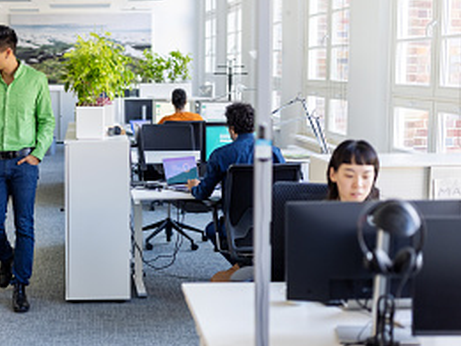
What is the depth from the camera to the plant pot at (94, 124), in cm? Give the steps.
Edge pixels: (75, 121), (113, 121)
Physical span across the view ≈ 25.0 cm
Apparent span = 113 − 75 = 38 px
Focal length ≈ 830 px
Distance = focal length × physical span / apparent span = 830 × 25.0 / 38 = 546.1 cm
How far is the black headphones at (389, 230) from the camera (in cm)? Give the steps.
Edge pixels: (391, 199), (390, 276)
Physical span across the view ≈ 18.4 cm
Apparent span = √((391 − 390)² + (276 − 199)²) = 77 px
Distance = focal length × physical span / apparent span = 830 × 18.4 / 77 = 198.3 cm
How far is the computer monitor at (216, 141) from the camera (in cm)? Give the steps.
Edge pixels: (206, 122), (206, 161)
Physical span across the view ≈ 29.9 cm
Apparent span = 161 − 122 = 39 px
Distance = focal length × physical span / apparent span = 830 × 29.9 / 39 = 636.3 cm
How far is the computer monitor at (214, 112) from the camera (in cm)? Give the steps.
Edge pixels: (198, 102), (231, 103)
Physical span across the view ≈ 36.8 cm
Apparent span = √((231 − 198)² + (103 − 102)²) = 33 px
Distance = focal length × physical span / apparent span = 830 × 36.8 / 33 = 925.6 cm
